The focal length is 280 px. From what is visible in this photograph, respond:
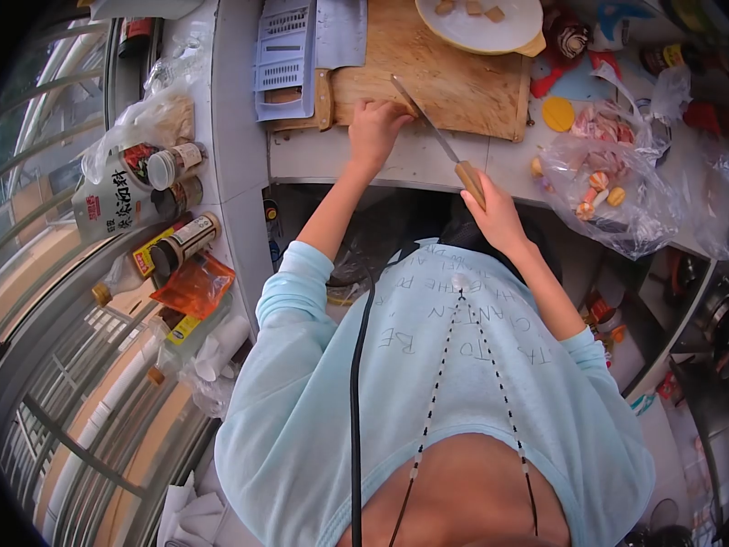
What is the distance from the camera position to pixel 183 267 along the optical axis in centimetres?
48.3

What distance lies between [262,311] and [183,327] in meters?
0.252

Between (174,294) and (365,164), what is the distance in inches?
16.66

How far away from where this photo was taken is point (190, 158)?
13.50 inches

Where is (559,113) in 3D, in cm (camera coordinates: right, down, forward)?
(33.5, -28.8, 34.2)

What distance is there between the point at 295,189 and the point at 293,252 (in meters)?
0.527

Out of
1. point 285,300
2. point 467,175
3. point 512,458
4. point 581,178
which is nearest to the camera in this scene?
point 512,458

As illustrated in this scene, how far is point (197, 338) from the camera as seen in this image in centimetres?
44.5

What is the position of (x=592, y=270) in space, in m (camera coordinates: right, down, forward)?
(1.148, -0.023, 1.072)

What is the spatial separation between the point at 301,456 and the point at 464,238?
1.248 feet

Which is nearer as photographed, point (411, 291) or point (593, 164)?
point (411, 291)

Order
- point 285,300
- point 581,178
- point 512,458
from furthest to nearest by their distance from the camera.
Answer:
point 581,178 → point 285,300 → point 512,458

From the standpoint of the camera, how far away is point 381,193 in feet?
3.238

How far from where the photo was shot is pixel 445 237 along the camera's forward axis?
1.462 feet

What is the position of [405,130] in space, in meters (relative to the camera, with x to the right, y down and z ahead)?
(0.069, -0.256, 0.449)

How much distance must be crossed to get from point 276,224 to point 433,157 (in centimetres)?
54.4

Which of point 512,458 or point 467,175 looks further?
point 467,175

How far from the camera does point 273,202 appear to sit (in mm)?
632

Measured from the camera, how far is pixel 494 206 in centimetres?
33.6

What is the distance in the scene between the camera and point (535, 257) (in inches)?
12.73

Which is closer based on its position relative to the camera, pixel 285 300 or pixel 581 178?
pixel 285 300

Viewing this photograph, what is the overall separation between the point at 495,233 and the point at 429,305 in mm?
149

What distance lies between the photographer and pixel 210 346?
1.485 ft
